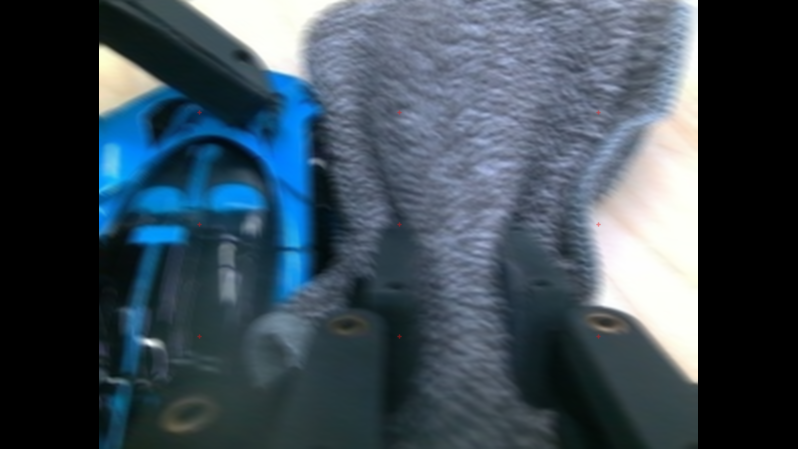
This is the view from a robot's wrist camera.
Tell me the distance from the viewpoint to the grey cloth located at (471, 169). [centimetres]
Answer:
7.9 cm
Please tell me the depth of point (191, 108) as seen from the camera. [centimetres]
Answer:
12.2 cm
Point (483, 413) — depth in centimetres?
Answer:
6.4 cm
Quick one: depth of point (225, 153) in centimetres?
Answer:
11.4 cm
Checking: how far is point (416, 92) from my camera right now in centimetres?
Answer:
8.6 cm
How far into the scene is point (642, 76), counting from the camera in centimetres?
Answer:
8.9 cm
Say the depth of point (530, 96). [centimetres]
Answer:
8.6 cm
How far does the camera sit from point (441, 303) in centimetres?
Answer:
7.2 cm
